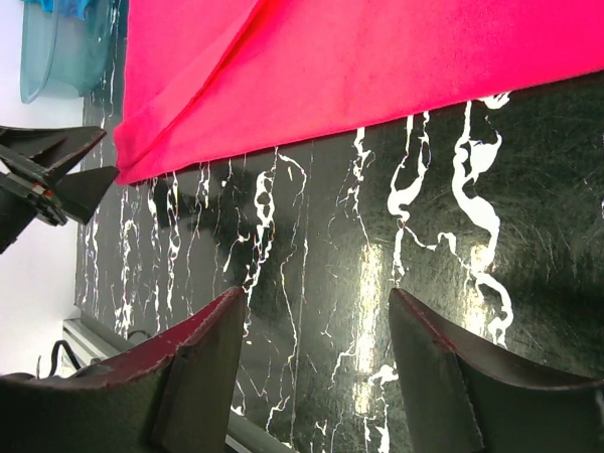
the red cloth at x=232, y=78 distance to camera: 13 inches
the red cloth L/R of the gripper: Left
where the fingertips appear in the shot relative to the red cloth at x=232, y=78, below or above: Below
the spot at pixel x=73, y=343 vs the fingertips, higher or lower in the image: Lower
